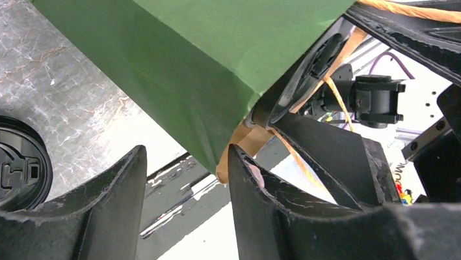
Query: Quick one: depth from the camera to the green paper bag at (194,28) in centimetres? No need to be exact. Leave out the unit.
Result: 11
